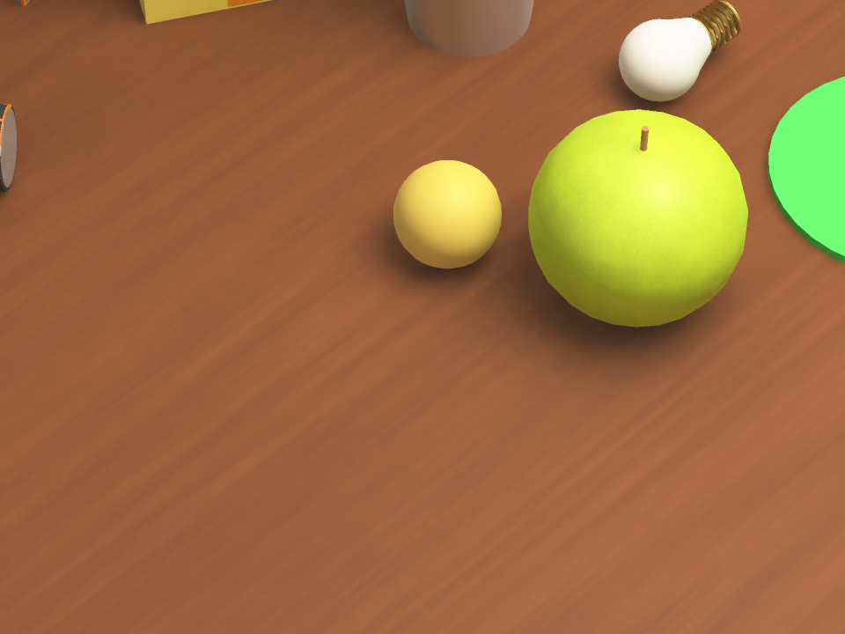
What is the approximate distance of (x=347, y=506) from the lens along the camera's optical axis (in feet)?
3.170

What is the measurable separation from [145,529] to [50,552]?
0.033m

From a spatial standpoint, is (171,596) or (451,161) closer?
(171,596)

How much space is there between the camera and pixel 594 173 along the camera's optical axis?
3.192 feet

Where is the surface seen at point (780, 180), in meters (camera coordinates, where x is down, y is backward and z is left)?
(-0.052, -1.059, -0.135)

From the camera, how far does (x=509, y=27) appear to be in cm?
109.9

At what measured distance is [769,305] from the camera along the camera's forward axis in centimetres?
102.4

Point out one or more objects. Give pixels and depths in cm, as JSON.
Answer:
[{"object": "ball", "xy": [447, 214], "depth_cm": 100.6}]

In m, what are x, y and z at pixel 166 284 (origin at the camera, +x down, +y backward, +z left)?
(-0.012, -1.031, 0.094)

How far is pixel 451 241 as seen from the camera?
3.311 ft

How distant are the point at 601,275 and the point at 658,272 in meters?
0.020

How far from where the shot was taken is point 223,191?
3.480 ft

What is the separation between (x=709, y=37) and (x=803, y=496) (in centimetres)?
20.6

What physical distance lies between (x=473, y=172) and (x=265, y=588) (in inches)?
6.96

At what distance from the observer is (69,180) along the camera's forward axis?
1.065 m

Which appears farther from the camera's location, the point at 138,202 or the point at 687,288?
the point at 138,202

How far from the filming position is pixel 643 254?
0.967 metres
